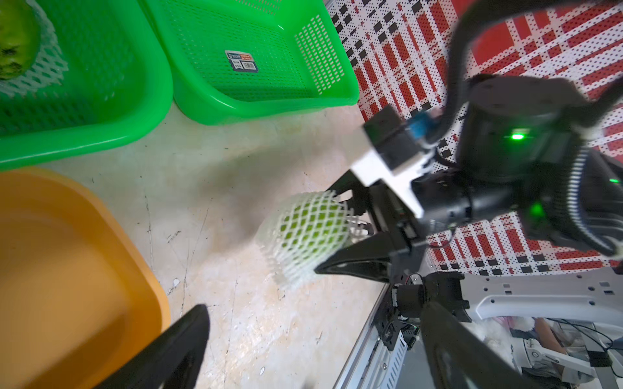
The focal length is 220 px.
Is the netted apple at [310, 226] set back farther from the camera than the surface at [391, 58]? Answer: no
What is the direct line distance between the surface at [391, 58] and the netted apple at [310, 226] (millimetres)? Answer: 624mm
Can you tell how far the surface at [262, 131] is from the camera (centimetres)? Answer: 37.1cm
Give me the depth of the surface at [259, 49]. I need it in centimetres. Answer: 41.6cm
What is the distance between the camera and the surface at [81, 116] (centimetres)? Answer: 20.5cm
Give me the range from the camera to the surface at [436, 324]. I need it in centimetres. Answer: 8.5cm
